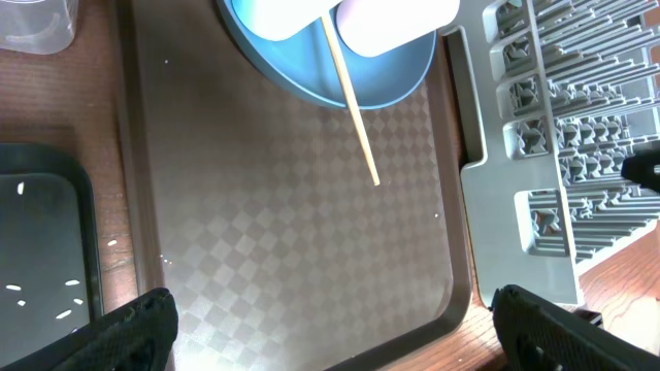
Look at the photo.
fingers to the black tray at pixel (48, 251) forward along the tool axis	7.9 centimetres
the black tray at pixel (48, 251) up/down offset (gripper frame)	4.3 centimetres down
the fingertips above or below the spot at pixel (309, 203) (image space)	below
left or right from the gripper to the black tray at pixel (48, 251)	left
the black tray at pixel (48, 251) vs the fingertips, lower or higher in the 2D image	higher
